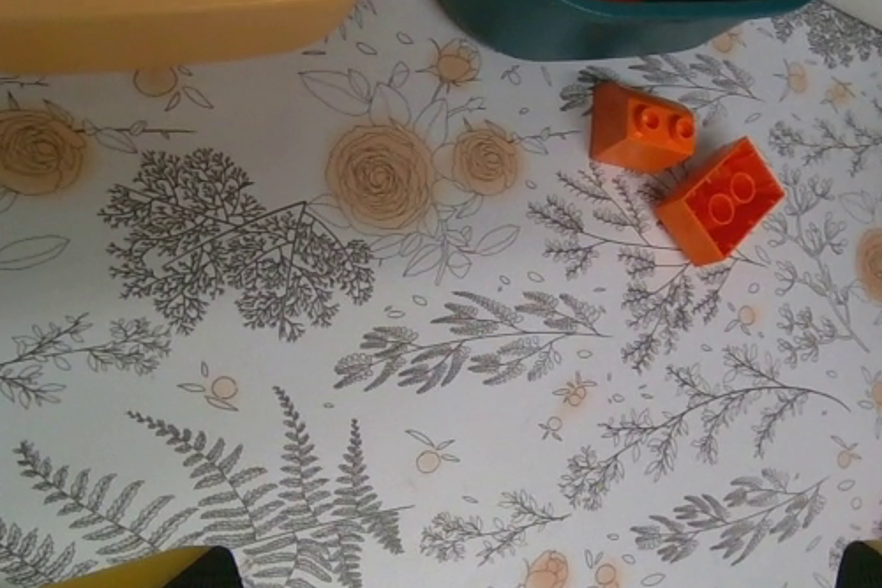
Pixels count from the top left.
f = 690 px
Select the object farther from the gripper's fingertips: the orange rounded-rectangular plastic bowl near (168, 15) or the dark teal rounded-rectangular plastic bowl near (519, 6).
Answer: dark teal rounded-rectangular plastic bowl
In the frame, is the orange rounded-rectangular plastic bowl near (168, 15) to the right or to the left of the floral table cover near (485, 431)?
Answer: left
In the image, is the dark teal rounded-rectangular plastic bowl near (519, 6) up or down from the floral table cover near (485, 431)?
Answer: up
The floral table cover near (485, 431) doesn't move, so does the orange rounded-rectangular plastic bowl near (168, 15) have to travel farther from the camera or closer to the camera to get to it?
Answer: farther
